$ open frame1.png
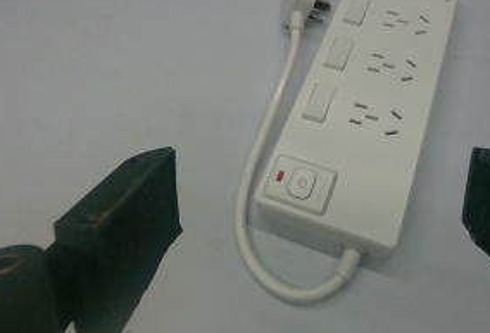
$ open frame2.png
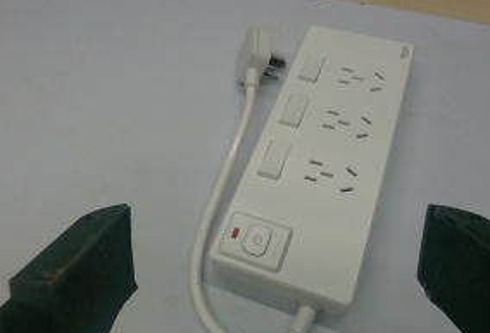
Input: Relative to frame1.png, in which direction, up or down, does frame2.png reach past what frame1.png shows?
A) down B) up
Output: B
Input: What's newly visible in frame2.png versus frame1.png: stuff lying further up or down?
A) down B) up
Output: B
